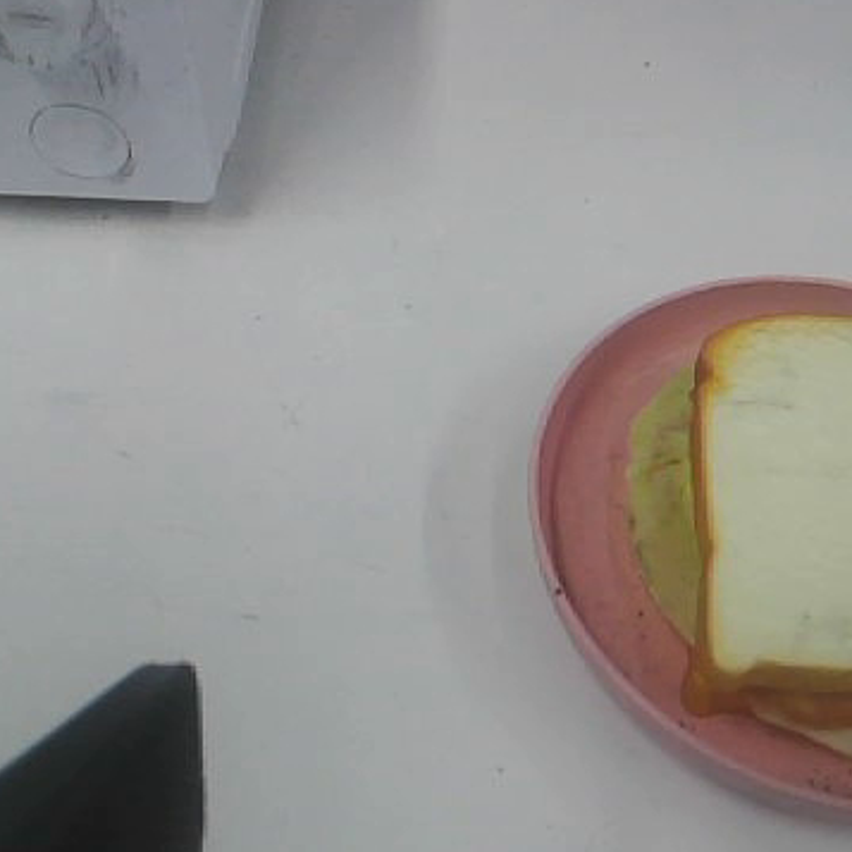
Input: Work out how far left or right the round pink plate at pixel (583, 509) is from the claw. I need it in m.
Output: Right: 0.019 m
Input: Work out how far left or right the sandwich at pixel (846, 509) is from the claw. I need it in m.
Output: Right: 0.100 m
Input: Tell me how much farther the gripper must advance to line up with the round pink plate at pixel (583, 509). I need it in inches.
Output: 11.0 in
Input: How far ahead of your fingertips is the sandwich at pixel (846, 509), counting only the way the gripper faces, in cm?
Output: 24.1 cm
